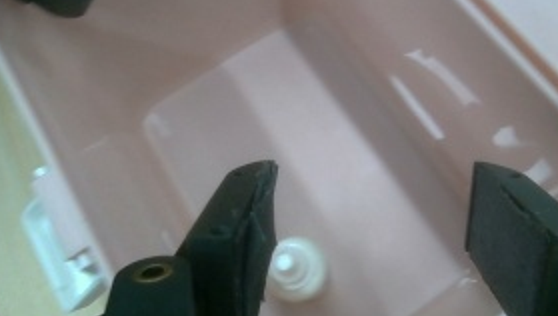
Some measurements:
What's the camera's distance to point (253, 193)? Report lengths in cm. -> 8.6
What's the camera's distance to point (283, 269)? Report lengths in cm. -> 20.5
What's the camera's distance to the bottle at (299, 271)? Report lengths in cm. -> 20.4
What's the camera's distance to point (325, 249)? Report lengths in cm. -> 25.9
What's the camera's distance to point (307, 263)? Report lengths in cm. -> 20.5
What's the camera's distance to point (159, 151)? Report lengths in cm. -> 29.4
